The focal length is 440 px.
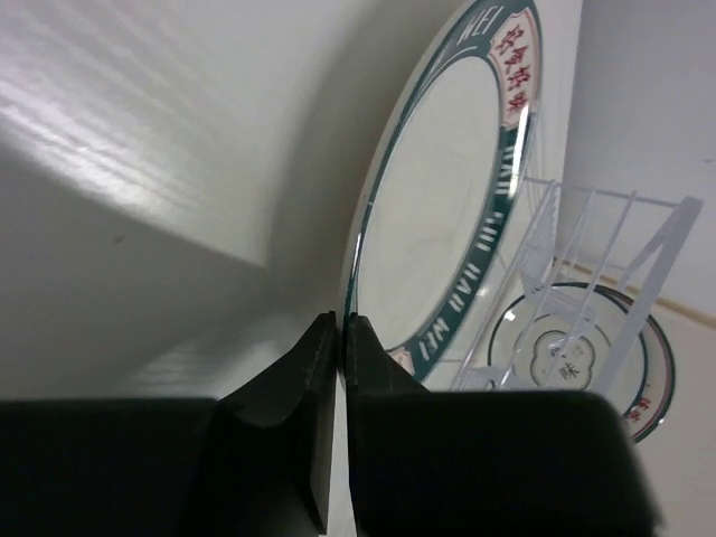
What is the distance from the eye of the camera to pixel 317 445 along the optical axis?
0.280 ft

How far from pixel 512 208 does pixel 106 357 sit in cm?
25.9

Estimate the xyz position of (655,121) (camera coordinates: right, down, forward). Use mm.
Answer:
(320, -161, 474)

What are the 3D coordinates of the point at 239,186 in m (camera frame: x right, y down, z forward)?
(-0.028, -0.019, 0.101)

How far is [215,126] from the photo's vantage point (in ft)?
0.29

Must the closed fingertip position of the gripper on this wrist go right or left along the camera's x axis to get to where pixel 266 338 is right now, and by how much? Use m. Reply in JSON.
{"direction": "left", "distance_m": 0.023}

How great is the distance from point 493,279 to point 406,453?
39.7 cm

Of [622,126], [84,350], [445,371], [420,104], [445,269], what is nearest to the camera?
[84,350]

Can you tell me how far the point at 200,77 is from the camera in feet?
0.27

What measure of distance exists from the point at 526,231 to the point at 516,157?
198mm

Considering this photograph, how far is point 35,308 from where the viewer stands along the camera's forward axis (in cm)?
7.3

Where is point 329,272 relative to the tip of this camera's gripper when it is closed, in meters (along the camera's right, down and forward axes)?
(-0.005, -0.017, 0.003)

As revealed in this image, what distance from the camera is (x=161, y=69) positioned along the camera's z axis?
0.245ft

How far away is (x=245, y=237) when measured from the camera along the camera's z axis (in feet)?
0.36

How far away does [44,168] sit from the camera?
6.6 cm

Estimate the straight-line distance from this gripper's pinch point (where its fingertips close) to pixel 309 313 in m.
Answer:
0.01

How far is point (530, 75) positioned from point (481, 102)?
0.150ft

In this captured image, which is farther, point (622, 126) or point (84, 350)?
point (622, 126)

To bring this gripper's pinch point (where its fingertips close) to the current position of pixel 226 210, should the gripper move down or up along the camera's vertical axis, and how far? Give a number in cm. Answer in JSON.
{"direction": "up", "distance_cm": 3.2}

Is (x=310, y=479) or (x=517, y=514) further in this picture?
(x=310, y=479)

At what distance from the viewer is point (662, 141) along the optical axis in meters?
0.50

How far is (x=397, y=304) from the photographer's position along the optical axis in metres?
0.22

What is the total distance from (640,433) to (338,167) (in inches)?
20.87

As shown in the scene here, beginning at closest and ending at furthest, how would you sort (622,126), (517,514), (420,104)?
(517,514) → (420,104) → (622,126)

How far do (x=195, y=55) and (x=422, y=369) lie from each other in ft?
0.66

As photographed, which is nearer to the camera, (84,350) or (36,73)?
(36,73)

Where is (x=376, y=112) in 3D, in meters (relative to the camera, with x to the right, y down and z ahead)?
(0.004, -0.048, 0.135)
